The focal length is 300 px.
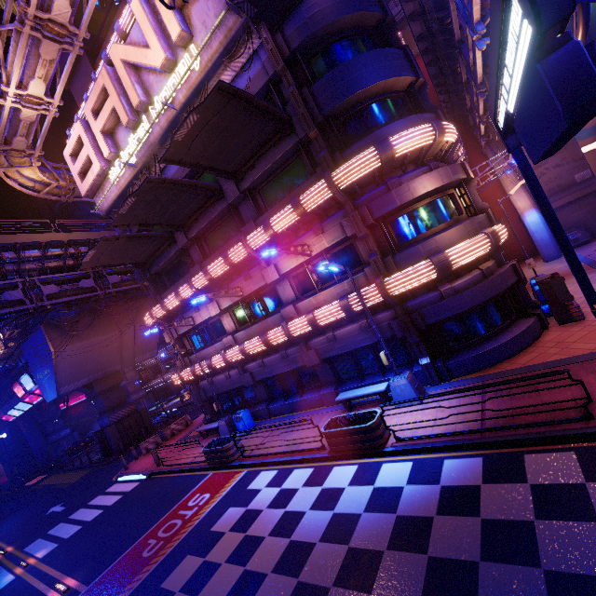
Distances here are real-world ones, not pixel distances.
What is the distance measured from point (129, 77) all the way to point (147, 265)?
34.6 ft

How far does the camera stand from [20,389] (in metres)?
32.8

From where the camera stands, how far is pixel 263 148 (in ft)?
44.6

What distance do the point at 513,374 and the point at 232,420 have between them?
48.2 feet

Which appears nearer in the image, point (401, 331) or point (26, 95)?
point (401, 331)

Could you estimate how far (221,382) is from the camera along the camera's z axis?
1934 centimetres

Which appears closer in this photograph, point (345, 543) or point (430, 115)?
point (345, 543)

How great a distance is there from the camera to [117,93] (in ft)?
52.0

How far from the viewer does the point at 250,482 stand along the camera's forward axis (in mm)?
11617

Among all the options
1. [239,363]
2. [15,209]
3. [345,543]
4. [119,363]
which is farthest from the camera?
[15,209]

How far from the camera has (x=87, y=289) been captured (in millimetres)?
26531

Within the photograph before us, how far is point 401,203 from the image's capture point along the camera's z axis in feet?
37.9

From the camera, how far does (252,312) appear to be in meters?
17.4

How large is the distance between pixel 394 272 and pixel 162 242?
44.4 feet

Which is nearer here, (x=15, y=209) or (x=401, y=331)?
(x=401, y=331)

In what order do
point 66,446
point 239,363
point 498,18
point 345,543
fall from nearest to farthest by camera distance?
point 498,18 < point 345,543 < point 239,363 < point 66,446

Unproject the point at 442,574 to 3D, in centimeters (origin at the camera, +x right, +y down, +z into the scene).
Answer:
(256, 488, 527)

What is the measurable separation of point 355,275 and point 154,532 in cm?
1285

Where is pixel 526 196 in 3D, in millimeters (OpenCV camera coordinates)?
(18377, -8196, 23953)

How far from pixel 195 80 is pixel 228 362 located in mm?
14249

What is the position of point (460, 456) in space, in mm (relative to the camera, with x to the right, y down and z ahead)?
(4258, 4161, 7809)

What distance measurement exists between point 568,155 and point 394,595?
106 ft

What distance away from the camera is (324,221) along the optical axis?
43.2 ft
